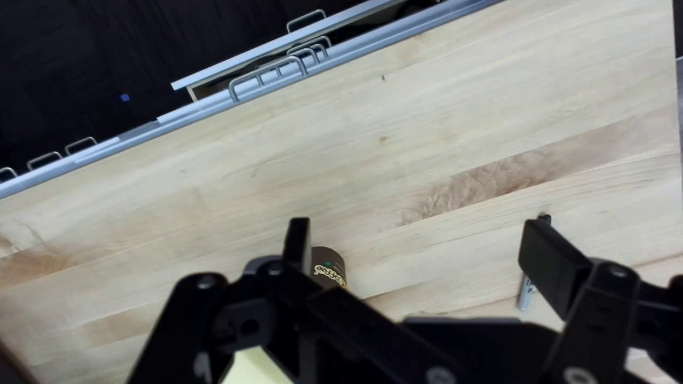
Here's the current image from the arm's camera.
What's the distance to the pen near 526,293 from the camera position, in cm? A rough figure will do.
Answer:
approx. 48 centimetres
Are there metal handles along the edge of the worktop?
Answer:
Yes, several.
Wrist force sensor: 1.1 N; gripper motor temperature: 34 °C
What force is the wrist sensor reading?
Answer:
1.1 N
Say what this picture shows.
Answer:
A black robot gripper is above a light wooden work surface that has a dark brown item with lettering and a slim pen-like object on it.
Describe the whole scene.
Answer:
The camera looks down on a pale wooden worktop, with black gripper fingers along the bottom of the view. A dark brown item with pale lettering is near the left finger, and a slim grey and black object like a pen is near the right one. Beyond the worktop's edge are metal handles, what looks like an open drawer, and a dark floor.
